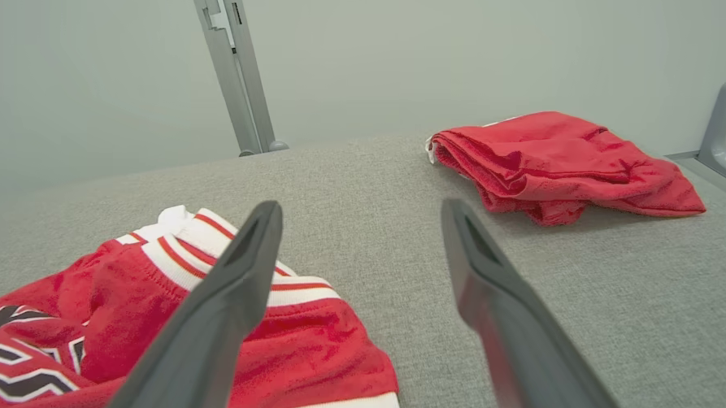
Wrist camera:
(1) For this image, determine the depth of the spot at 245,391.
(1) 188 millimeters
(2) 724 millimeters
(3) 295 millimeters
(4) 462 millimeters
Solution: 1
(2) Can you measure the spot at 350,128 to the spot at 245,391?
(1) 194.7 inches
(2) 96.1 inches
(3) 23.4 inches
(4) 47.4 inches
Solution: 3
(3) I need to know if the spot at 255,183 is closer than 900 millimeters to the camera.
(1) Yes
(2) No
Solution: 1
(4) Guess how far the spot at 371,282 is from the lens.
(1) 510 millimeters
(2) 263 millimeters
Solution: 2
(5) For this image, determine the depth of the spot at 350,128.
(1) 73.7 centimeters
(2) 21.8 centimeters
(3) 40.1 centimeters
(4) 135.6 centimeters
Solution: 1
